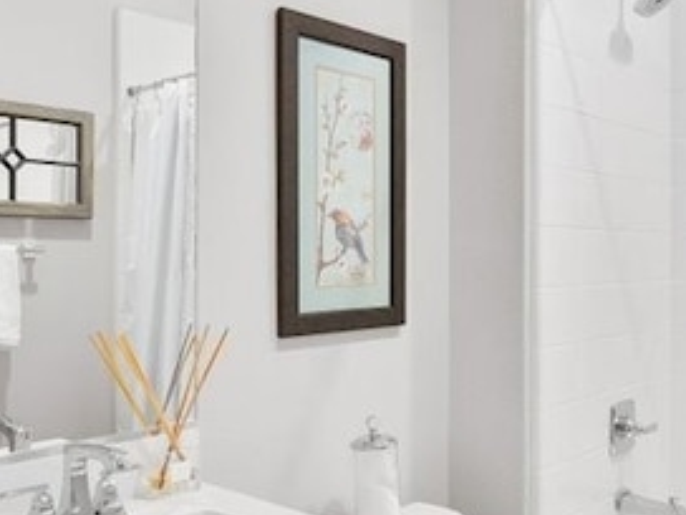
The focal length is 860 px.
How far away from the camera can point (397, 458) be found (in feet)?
6.43

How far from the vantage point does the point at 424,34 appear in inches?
83.6

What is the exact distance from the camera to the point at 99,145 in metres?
1.51

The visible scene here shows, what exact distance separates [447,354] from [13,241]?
1.09 m

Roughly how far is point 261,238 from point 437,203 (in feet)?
1.87

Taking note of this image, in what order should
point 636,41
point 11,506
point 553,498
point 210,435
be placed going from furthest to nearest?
point 636,41 → point 553,498 → point 210,435 → point 11,506

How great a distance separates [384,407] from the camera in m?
1.97

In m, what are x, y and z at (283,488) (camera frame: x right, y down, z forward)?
(-0.12, 0.48, 1.75)

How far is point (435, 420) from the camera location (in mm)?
2092

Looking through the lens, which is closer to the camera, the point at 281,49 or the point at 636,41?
the point at 281,49

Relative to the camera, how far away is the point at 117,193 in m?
1.53

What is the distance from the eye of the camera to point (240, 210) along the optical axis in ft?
5.62

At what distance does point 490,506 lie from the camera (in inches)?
79.5

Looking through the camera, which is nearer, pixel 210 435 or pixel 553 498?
pixel 210 435

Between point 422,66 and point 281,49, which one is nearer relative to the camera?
point 281,49

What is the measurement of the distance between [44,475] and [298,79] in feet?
2.94

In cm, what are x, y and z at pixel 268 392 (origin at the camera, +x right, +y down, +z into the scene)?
(-15, 27, 174)

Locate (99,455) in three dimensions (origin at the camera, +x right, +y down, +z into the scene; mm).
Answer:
(-385, 321, 1412)

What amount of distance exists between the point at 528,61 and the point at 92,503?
1337 millimetres

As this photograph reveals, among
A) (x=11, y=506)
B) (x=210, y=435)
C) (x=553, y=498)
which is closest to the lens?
(x=11, y=506)

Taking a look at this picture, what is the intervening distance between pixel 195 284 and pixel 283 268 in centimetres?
21

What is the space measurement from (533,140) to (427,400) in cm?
67

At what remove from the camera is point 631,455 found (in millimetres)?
2302
